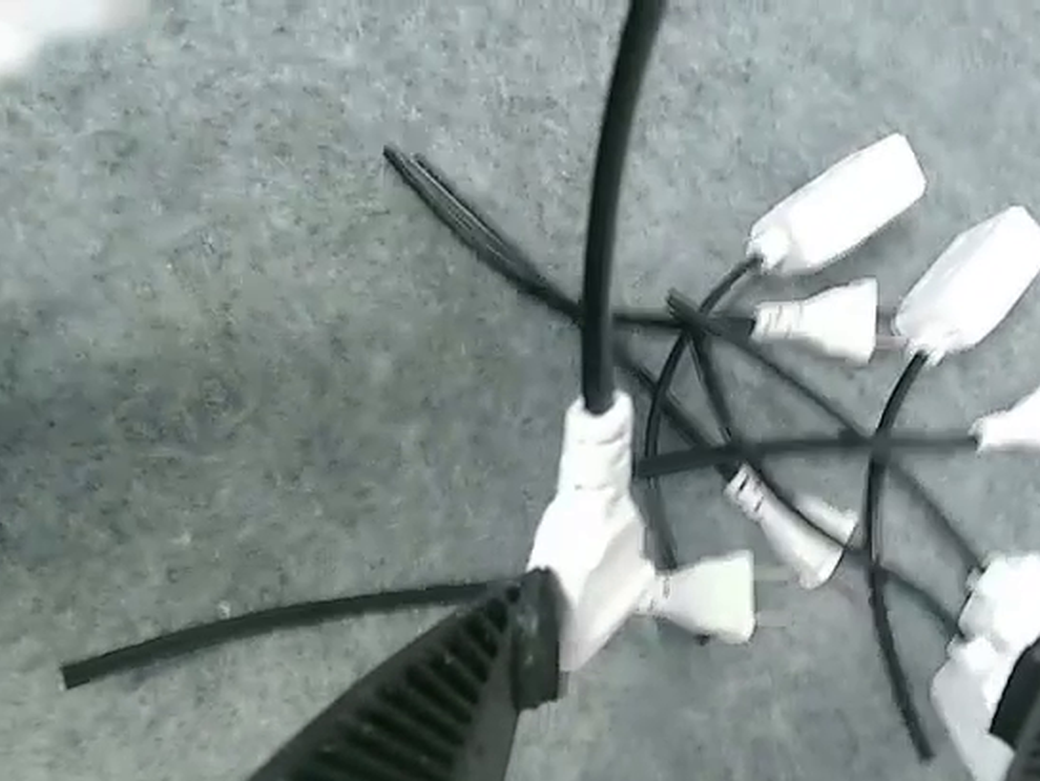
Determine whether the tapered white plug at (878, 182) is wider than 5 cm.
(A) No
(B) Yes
(A)

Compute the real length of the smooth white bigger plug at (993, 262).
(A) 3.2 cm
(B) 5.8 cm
(B)

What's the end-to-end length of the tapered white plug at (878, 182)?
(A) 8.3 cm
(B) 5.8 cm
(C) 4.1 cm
(B)

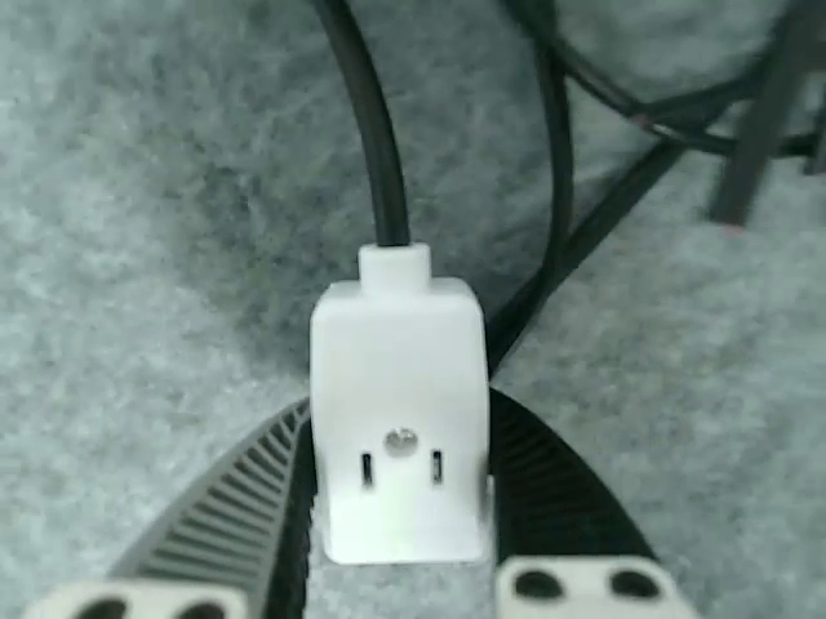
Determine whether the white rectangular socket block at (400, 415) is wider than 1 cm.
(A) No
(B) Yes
(B)

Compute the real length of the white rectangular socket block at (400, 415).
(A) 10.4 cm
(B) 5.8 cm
(B)

